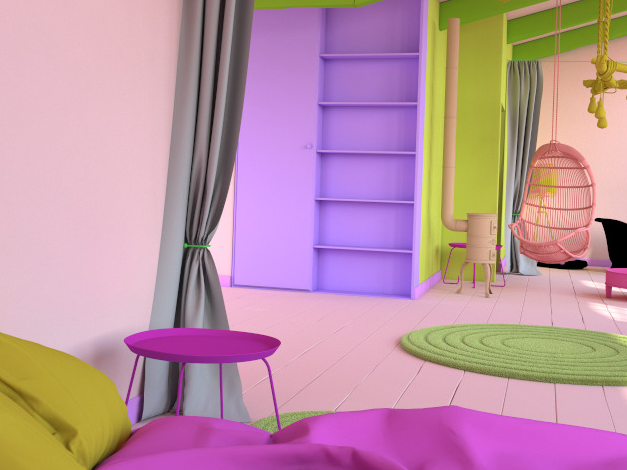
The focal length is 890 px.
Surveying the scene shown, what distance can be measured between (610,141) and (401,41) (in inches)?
226

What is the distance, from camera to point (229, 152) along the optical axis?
420 cm

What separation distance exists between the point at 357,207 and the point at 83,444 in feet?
22.4

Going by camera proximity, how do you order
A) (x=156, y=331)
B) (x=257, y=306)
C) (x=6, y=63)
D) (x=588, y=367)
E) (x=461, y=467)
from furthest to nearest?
(x=257, y=306) > (x=588, y=367) > (x=156, y=331) > (x=6, y=63) > (x=461, y=467)

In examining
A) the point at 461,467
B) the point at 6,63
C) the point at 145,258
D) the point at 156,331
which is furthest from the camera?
the point at 145,258

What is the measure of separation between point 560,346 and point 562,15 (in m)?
6.44

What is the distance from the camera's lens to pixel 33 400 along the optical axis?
2.16 metres

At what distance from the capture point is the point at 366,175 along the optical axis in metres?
8.82

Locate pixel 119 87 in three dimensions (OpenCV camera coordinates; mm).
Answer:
(-794, -604, 3568)

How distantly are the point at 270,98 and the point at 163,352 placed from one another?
593 centimetres

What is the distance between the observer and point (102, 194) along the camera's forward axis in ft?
11.4

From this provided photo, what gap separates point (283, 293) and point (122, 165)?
16.7 ft

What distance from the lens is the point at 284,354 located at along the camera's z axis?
5.56 m

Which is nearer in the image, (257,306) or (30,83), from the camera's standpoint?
(30,83)

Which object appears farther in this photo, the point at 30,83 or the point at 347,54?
the point at 347,54

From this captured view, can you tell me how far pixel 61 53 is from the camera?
3.12 m

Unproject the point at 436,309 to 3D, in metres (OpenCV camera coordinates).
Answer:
(1.08, 0.65, 7.93)

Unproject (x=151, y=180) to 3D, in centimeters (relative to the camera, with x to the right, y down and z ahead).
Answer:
(-72, -24, 392)

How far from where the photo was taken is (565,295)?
9.40 meters

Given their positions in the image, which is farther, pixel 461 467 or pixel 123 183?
pixel 123 183

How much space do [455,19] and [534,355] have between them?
450cm

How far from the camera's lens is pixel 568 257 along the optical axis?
31.7 ft

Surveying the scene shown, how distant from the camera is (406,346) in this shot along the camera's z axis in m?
5.86
